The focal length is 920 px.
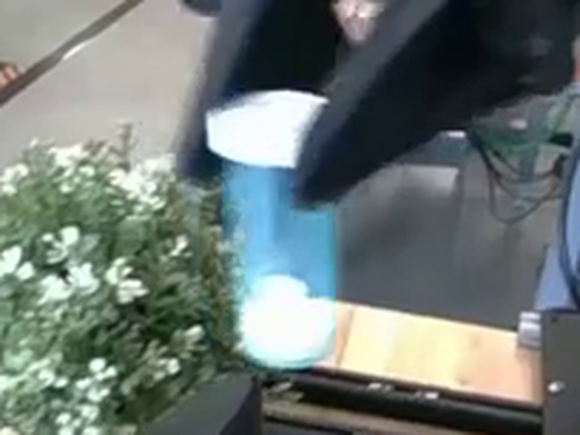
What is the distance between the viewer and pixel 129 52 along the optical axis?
3551mm

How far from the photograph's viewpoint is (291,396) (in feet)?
2.02

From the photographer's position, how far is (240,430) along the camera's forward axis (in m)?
0.09

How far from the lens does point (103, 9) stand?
396.1 cm

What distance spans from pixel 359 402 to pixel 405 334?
0.11m

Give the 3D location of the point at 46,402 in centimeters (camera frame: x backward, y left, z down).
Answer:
(-41.8, 10.7, 8.3)

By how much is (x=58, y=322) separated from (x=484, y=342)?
1.256 feet

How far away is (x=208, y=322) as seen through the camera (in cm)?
44.7

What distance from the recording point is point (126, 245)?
433mm

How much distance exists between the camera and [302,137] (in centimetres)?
19.3

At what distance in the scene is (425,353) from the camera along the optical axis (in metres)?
0.68

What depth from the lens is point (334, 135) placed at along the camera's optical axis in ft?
0.63

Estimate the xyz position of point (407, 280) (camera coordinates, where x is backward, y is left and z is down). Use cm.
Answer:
(-225.0, -29.4, 15.5)

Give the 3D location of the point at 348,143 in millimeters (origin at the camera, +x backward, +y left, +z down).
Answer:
(-194, -13, -15)
